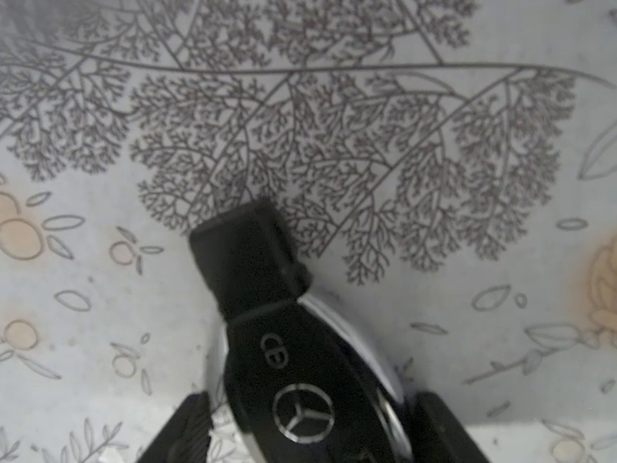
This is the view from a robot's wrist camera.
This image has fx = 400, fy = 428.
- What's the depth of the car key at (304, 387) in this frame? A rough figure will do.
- In this image, the depth of the car key at (304, 387) is roughly 3 inches.
